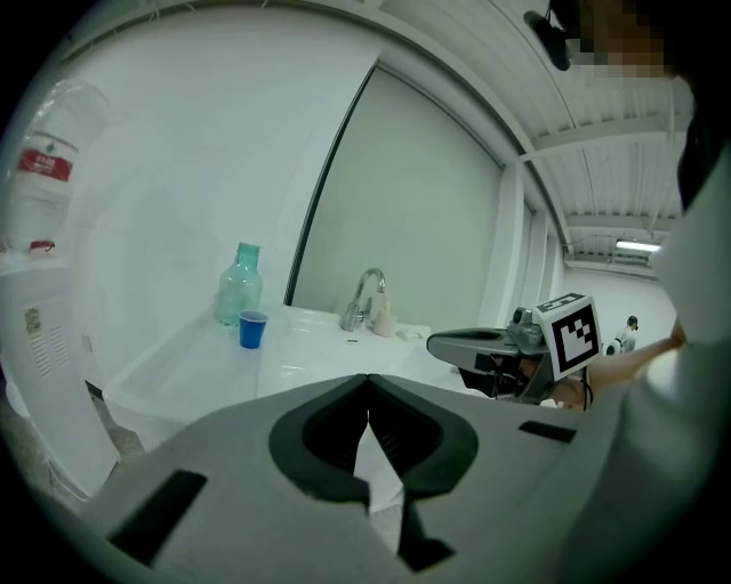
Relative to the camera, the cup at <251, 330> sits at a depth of 0.351 meters.
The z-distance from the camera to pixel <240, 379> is 0.246 meters.
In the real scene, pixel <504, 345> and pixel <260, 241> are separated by 0.693 meters, point to point.
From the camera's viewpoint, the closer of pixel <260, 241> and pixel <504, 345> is pixel <504, 345>.
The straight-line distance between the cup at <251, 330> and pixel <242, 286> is 0.148 meters.
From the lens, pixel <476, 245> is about 1.237 meters away.
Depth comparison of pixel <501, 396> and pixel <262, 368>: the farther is pixel <262, 368>.
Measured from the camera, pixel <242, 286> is 0.422 meters away.
